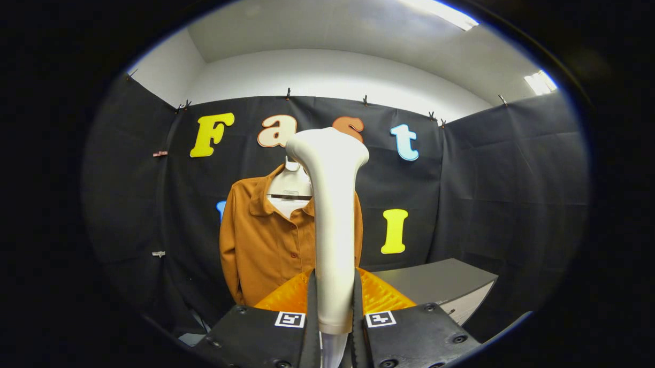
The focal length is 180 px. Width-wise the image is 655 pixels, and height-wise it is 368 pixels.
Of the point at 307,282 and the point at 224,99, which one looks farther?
the point at 224,99

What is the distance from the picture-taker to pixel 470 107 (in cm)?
144.4

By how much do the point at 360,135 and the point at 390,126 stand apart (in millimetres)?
232

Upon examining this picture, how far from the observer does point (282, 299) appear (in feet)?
0.27

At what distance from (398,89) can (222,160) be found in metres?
1.54

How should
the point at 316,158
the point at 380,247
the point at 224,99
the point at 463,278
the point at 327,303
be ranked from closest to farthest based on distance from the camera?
1. the point at 327,303
2. the point at 316,158
3. the point at 463,278
4. the point at 380,247
5. the point at 224,99

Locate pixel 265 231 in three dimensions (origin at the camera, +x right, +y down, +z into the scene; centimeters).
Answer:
(-18.3, 15.5, 46.9)

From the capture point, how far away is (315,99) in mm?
1005

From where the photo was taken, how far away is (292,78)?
45.41 inches

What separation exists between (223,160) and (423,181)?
3.903 feet

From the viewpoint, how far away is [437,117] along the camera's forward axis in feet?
3.61

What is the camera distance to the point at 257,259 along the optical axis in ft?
1.45

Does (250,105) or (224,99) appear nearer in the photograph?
(250,105)

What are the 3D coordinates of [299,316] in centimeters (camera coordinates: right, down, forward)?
(-1.5, 7.2, 6.0)

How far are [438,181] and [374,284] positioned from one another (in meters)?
1.15

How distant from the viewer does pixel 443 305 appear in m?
0.29

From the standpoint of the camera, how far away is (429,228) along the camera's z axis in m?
0.96

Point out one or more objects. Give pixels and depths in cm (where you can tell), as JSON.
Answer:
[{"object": "grey worktop", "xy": [440, 280], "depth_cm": 43.2}, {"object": "smooth white steamer", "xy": [333, 219], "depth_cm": 11.7}, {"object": "black cloth wall", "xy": [504, 197]}]
